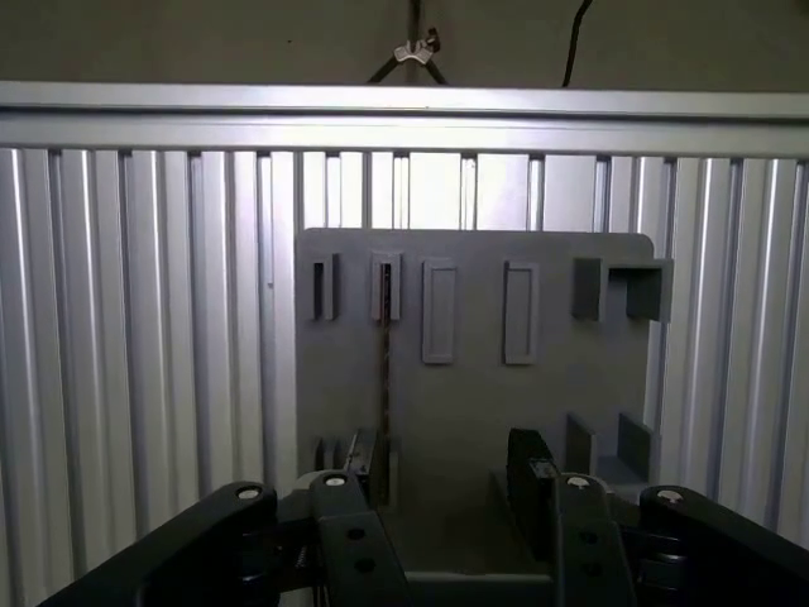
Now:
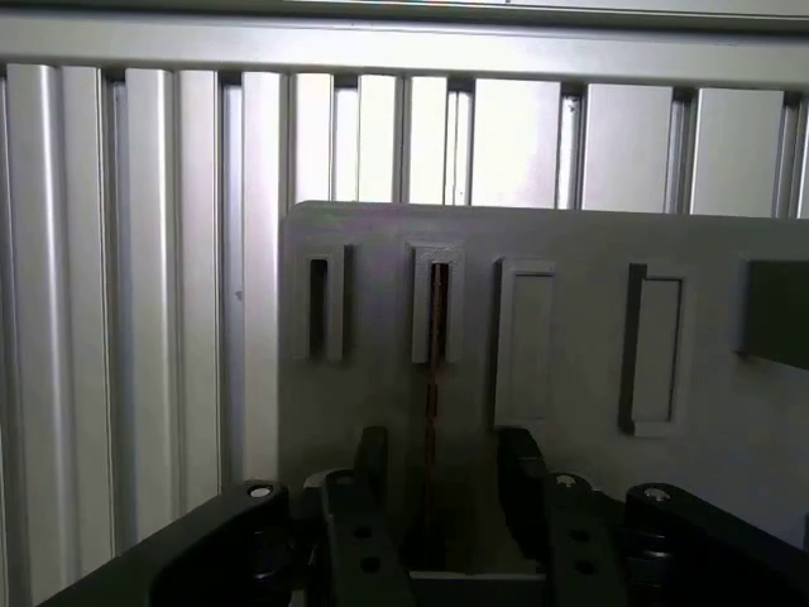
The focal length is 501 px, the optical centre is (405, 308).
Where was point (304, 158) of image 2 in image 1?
[308, 202]
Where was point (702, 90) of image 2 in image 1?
[547, 156]
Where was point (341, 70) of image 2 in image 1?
[329, 148]
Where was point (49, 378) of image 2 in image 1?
[156, 338]
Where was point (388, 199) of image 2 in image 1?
[359, 225]
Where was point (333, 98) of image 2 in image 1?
[325, 164]
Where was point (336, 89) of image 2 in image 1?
[327, 159]
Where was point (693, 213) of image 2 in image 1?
[544, 229]
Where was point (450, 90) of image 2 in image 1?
[395, 158]
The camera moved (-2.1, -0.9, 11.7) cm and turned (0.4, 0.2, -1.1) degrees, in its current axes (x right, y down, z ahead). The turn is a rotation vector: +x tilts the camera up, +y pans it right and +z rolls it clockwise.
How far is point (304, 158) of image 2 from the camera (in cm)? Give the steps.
In image 1: (308, 202)
Lens distortion: small
Corrected for the turn = (308, 202) rotated by (-0.4, -0.2, 1.1) degrees = (308, 204)
Shift in y = 204 - 158 = 46 px
Pixels from centre = 204 - 308 = -104 px
Depth = (focal length · move down - pixels from centre · move ahead) / shift = (501 · (-0.9) - (-104) · 11.7) / 46 = (-450.9 - (-1216.8)) / 46 = 765.9 / 46 = 16.6 cm
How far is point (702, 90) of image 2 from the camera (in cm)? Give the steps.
In image 1: (547, 156)
Lens distortion: small
Corrected for the turn = (547, 156) rotated by (-0.4, -0.2, 1.1) degrees = (548, 163)
Shift in x = 548 - 702 = -154 px
Pixels from centre = 548 - 405 = 143 px
Depth = (focal length · move right - pixels from centre · move ahead) / shift = (501 · (-2.1) - 143 · 11.7) / (-154) = (-1052.1 - 1673.1) / (-154) = -2725.2 / (-154) = 17.7 cm
